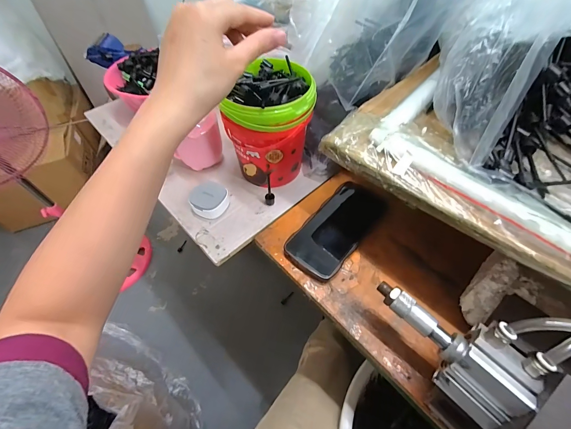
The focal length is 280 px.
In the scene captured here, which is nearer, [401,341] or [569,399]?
[569,399]

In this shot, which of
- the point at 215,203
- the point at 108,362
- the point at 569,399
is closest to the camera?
the point at 569,399

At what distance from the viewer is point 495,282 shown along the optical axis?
1.015ft

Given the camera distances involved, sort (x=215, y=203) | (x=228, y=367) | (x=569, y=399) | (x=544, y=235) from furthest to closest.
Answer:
(x=228, y=367), (x=215, y=203), (x=544, y=235), (x=569, y=399)

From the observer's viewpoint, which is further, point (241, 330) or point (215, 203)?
point (241, 330)

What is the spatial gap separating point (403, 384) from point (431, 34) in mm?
428

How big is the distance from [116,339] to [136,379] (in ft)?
0.515

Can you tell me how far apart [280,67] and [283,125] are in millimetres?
116

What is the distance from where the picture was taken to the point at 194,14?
205 mm

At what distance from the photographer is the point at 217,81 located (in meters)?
0.226

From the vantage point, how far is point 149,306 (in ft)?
3.470

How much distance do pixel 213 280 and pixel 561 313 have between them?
102.6 cm

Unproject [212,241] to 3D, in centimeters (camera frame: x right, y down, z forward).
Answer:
(-10.7, 3.9, 40.6)

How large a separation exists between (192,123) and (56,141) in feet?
3.511

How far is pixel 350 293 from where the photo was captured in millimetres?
355

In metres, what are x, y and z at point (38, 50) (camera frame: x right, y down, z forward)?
(-1.010, -0.671, 1.138)

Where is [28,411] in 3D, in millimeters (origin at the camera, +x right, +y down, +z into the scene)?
(-145, 111, 157)

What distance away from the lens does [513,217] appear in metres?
0.242

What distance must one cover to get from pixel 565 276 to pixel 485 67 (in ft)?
0.644

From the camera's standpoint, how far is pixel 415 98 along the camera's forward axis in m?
0.346

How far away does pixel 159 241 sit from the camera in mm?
1218

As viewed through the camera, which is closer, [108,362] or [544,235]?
[544,235]

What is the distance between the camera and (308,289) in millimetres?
363
